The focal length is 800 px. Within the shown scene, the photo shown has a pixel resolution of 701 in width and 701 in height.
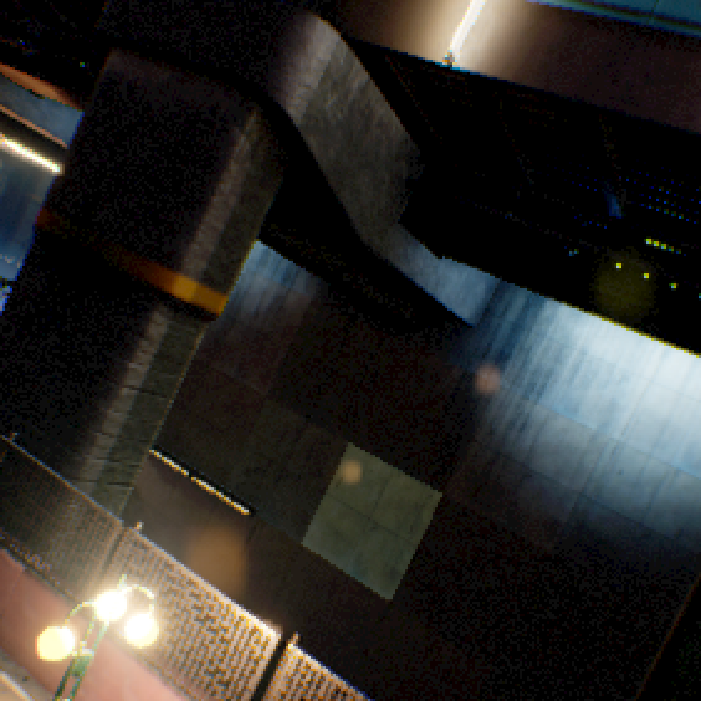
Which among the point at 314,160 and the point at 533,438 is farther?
the point at 533,438

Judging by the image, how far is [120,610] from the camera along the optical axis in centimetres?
754

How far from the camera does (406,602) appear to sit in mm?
19087

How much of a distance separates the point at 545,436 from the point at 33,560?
11.9 metres

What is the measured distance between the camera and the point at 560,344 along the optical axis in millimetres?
18781

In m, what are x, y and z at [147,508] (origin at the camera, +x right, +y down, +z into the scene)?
(-5.89, 4.75, 23.54)

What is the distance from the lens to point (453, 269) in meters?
17.8

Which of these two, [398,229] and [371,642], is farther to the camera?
[371,642]

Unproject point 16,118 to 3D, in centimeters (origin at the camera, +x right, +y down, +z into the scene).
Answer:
(-968, -663, 2500)

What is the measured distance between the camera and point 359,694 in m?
7.45

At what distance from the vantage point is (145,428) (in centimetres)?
1298

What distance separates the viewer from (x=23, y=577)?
9896 mm

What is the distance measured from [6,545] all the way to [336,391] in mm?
12028

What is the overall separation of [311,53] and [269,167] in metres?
1.80

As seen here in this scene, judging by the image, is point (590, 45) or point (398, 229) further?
point (398, 229)

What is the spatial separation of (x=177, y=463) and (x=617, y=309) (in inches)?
488

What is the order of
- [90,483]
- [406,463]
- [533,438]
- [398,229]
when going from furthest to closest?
1. [406,463]
2. [533,438]
3. [398,229]
4. [90,483]

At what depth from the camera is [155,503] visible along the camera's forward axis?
77.0ft

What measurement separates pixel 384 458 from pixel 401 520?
1.67 metres

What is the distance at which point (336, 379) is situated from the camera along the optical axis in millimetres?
21494

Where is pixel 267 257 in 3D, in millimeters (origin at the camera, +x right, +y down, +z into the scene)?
(-2305, -2546, 23516)

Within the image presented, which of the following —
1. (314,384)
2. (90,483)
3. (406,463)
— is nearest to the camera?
(90,483)

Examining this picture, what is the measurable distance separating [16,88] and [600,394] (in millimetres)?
17966
